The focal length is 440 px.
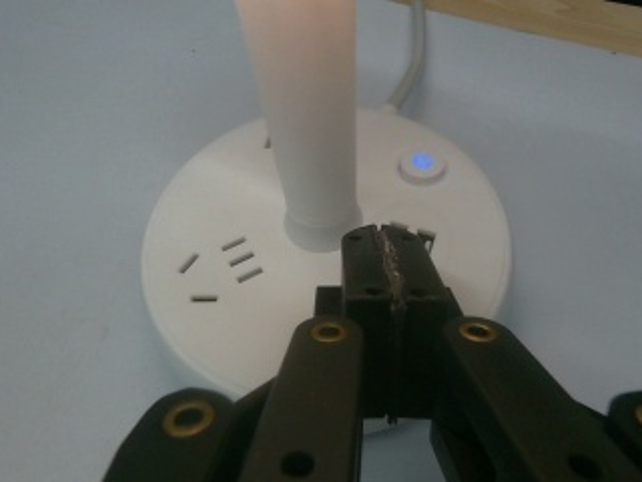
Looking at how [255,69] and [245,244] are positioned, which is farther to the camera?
[245,244]

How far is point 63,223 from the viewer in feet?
0.60

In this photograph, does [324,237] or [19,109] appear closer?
[324,237]

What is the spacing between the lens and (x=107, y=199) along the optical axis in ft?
0.62

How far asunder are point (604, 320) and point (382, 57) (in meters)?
0.17

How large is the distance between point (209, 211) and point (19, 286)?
8.6cm

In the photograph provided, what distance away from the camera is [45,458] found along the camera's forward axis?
13.2 centimetres

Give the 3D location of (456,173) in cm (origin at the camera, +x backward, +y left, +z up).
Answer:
(-14.8, -4.6, 2.3)

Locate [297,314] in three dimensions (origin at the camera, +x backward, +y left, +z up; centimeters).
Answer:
(-12.0, 0.6, -2.0)

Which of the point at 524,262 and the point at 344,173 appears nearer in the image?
the point at 344,173

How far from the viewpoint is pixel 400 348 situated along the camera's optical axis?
0.08 m

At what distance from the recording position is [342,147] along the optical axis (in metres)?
0.10

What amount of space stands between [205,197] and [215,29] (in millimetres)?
163

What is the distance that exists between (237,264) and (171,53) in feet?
0.58

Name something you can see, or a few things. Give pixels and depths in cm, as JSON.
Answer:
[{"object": "lit blue button", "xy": [422, 163], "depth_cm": 14.8}]

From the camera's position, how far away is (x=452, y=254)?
12.9 centimetres

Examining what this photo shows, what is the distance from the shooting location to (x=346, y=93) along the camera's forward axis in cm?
9.3

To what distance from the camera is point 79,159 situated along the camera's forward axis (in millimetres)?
204
